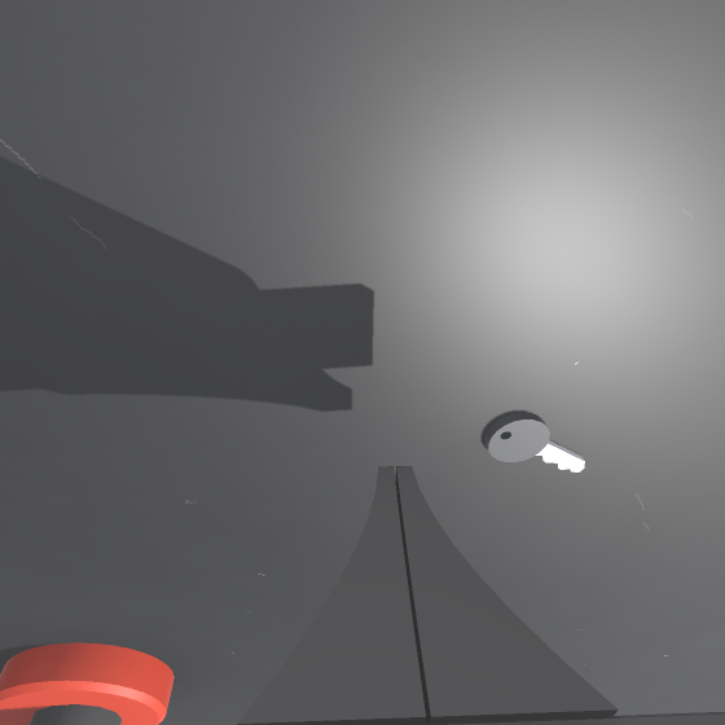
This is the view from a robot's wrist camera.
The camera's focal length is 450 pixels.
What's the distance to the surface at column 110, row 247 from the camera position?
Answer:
~4.4 inches
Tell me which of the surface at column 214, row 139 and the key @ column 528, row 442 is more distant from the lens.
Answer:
the key @ column 528, row 442
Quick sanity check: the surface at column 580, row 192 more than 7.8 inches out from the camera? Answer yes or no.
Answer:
no
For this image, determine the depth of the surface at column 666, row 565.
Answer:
~9.1 inches
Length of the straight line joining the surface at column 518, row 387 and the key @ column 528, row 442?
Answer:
~1.0 inches
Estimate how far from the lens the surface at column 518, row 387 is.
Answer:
~5.9 inches
